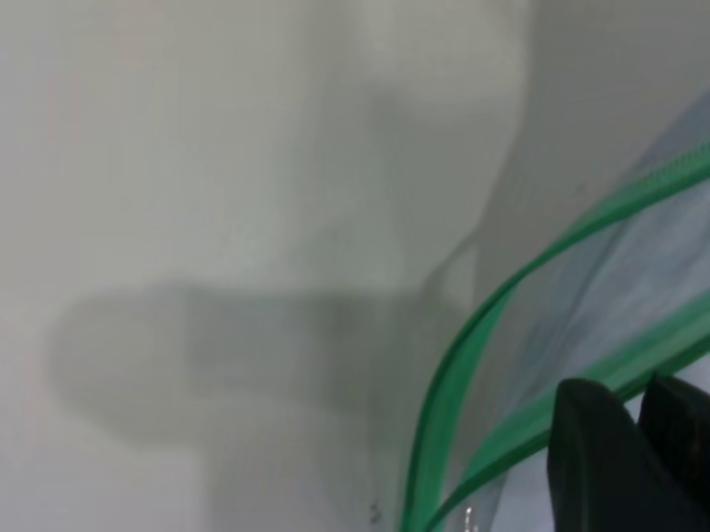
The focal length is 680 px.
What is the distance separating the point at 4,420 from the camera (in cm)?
14.7

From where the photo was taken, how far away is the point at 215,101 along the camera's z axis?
16.6 cm

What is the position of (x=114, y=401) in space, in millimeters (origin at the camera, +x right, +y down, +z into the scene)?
(-55, 29, 153)

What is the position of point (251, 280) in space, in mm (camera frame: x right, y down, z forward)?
(-26, 2, 160)

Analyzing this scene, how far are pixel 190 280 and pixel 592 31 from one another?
0.126 metres

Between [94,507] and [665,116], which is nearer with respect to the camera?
[94,507]

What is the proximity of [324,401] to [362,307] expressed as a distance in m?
0.024

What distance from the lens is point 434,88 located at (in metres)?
0.176

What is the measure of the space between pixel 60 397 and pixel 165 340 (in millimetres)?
25

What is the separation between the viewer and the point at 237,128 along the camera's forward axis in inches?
6.52

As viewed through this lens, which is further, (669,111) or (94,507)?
(669,111)

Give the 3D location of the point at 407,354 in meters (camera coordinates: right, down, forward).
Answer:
(0.011, 0.020, 0.167)

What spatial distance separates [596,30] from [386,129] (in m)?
0.066

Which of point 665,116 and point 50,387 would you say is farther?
point 665,116

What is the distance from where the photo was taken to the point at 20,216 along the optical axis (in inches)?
6.07

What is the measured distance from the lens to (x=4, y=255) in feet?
0.501

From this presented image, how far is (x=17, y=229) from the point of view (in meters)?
0.154

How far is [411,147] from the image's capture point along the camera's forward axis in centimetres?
17.2

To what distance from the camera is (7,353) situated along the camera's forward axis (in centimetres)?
15.0

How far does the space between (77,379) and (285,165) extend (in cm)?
6.8

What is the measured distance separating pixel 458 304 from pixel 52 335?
0.312 ft
